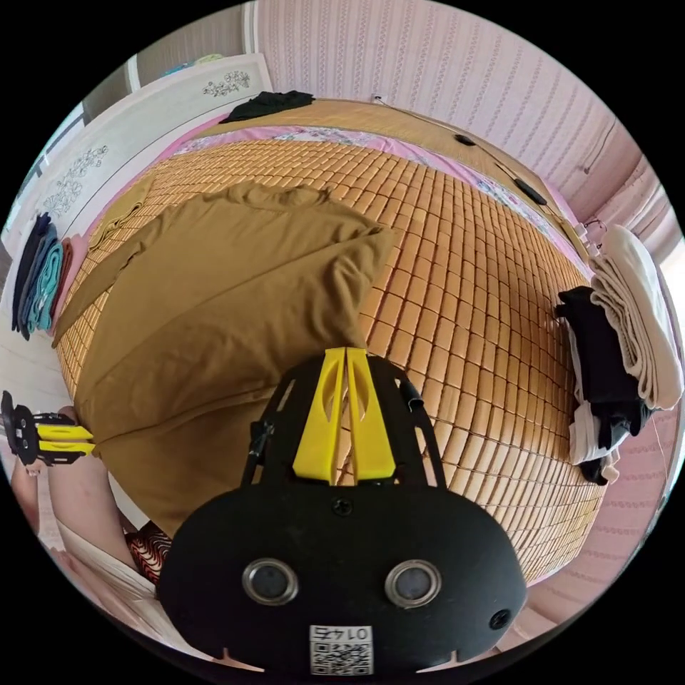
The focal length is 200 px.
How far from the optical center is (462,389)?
181mm

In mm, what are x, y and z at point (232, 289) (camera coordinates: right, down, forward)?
(-123, -66, 203)

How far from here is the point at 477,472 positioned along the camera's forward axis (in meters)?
0.15

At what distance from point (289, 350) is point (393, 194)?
11.76 inches

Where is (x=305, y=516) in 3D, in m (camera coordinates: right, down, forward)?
(-0.009, 0.044, 0.040)

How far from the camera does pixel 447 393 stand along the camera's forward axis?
0.18 m

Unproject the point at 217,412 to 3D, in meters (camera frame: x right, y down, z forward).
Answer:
(-0.116, 0.061, 0.162)

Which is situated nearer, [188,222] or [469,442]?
[469,442]

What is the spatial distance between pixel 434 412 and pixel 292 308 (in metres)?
0.17

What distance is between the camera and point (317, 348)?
7.23 inches

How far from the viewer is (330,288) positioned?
202mm

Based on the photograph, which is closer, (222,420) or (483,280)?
(222,420)

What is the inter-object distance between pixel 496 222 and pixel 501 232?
27 millimetres

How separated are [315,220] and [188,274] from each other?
0.606 ft

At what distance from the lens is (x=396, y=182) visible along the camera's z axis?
0.929 ft

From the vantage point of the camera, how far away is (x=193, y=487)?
0.451ft

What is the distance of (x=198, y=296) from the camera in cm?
19.9

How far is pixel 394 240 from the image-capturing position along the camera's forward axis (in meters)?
0.23

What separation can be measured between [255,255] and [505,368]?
0.34 m

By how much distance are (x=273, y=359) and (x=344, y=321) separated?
0.251ft
